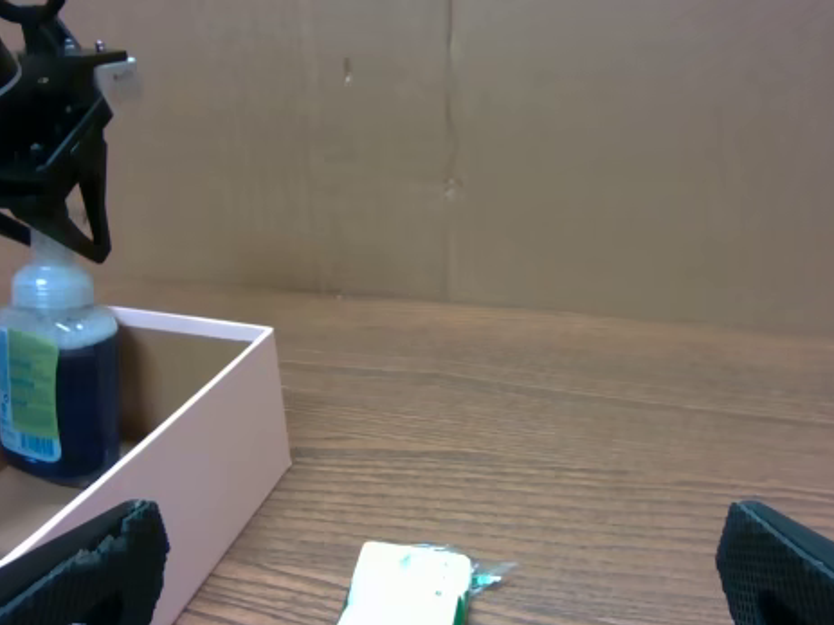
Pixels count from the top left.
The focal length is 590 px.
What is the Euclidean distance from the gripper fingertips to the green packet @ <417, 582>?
0.207 m

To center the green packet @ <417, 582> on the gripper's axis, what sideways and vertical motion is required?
left by 0.009 m, down by 0.159 m

